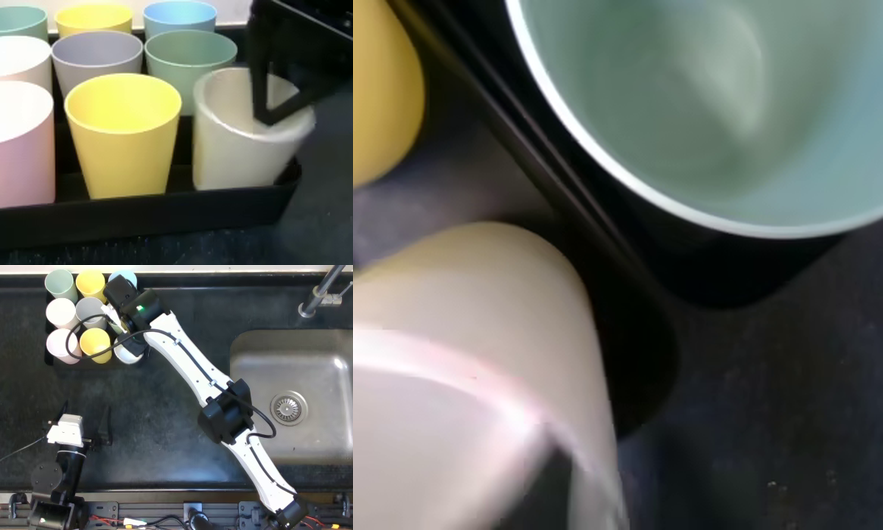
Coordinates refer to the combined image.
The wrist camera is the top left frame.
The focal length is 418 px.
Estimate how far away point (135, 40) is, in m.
0.363
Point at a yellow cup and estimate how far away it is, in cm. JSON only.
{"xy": [123, 135], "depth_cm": 24.2}
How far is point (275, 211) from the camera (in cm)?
28.7
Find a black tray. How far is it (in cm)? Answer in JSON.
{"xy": [107, 218], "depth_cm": 27.0}
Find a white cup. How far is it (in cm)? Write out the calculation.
Location: (234, 148)
Endpoints: (193, 128), (312, 128)
Size in pixels = 312 − 193 = 119 px
True size ≈ 7.6 cm
Distance from the camera = focal length × true size ÷ size in pixels = 418 × 7.6 ÷ 119 = 26.7 cm
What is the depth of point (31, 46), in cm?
35.7
